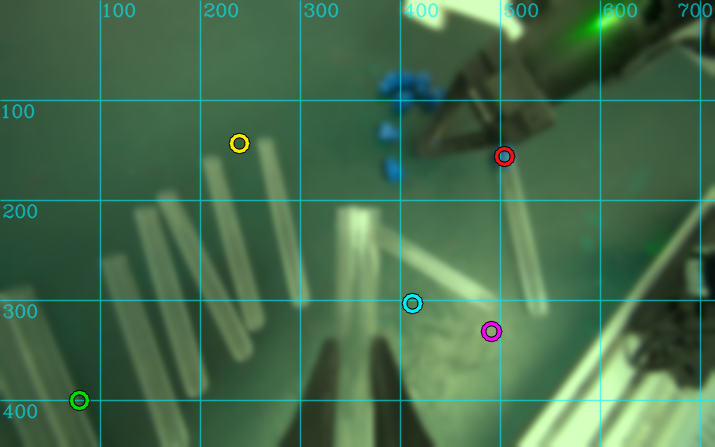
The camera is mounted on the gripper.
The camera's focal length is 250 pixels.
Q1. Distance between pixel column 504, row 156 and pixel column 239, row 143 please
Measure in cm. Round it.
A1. The distance of pixel column 504, row 156 from pixel column 239, row 143 is about 27 centimeters.

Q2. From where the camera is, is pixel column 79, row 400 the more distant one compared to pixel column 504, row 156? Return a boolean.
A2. false

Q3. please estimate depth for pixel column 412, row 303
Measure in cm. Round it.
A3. From where the picture was taken, pixel column 412, row 303 is about 22 centimeters away.

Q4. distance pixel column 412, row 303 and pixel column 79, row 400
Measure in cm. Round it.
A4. The estimated distance from pixel column 79, row 400 to pixel column 412, row 303 is 26 centimeters.

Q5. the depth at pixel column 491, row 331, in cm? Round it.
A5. Pixel column 491, row 331 sits 22 centimeters from the camera.

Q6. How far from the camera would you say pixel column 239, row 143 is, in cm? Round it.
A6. The z-distance from the camera to pixel column 239, row 143 is 24 centimeters.

